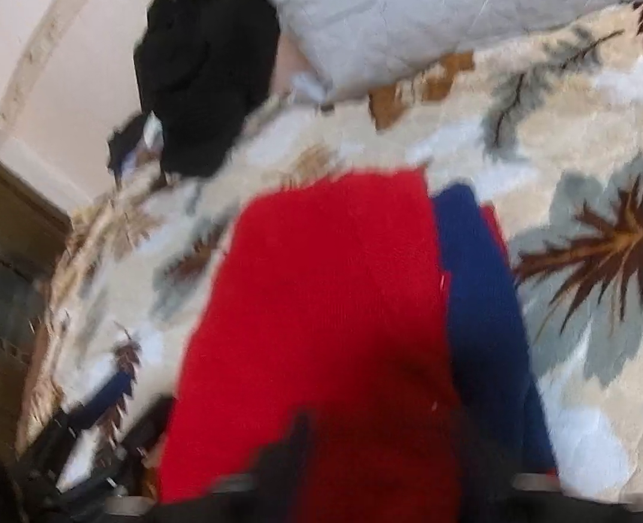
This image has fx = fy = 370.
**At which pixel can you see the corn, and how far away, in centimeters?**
I don't see the corn anywhere in the frame.

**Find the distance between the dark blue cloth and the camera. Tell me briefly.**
Estimated at 15.1 cm.

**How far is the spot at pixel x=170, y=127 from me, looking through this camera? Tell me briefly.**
Close to 55.9 cm.

